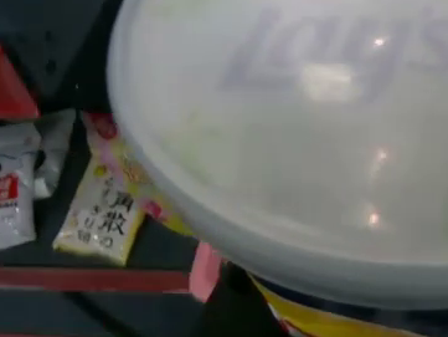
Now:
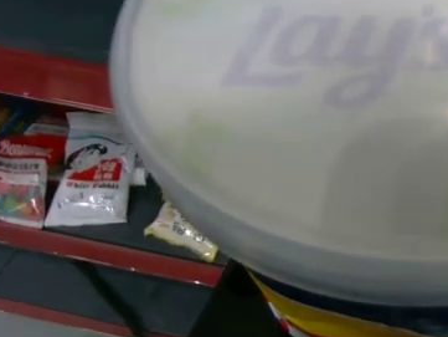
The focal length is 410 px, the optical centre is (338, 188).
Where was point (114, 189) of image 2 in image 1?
[14, 207]
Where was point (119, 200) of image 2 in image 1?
[22, 218]
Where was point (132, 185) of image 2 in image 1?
[35, 200]
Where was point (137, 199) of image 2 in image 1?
[48, 213]
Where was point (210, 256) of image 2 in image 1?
[122, 260]
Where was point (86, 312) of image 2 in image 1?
[68, 334]
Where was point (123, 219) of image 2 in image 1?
[30, 237]
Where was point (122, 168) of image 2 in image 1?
[18, 183]
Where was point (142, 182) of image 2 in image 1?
[45, 194]
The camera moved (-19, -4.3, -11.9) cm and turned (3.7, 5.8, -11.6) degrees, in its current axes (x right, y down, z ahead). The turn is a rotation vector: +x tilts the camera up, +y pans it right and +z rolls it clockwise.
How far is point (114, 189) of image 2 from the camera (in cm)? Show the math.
In image 1: (14, 207)
Lens distortion: small
Corrected for the turn = (14, 207) rotated by (-3.7, -5.8, 11.6) degrees = (-59, 160)
Disparity in x = -59 − 114 = -173 px
Pixels from centre = -59 − 338 = -397 px
Depth = (focal length × move right − pixels from centre × move ahead) / disparity = (410 × (-19) − (-397) × (-11.9)) / (-173) = (-7790 − 4724.3) / (-173) = -12514.3 / (-173) = 72.3 cm
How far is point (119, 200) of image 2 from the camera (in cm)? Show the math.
In image 1: (22, 218)
Lens distortion: small
Corrected for the turn = (22, 218) rotated by (-3.7, -5.8, 11.6) degrees = (-53, 174)
Disparity in x = -53 − 119 = -172 px
Pixels from centre = -53 − 338 = -391 px
Depth = (focal length × move right − pixels from centre × move ahead) / disparity = (410 × (-19) − (-391) × (-11.9)) / (-172) = (-7790 − 4652.9) / (-172) = -12442.9 / (-172) = 72.3 cm
